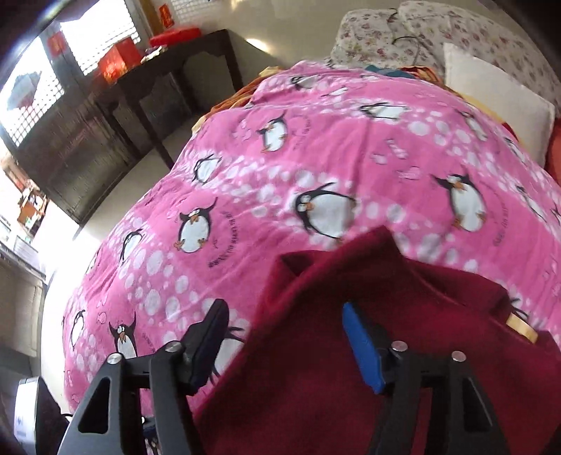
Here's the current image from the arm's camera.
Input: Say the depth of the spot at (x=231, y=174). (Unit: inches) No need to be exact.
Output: 9 inches, roughly.
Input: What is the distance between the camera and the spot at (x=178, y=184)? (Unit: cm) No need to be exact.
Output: The depth is 27 centimeters.
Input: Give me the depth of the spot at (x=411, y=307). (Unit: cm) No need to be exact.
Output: 12 centimeters or so.
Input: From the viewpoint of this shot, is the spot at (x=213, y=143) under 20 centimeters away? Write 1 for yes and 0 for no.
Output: 0
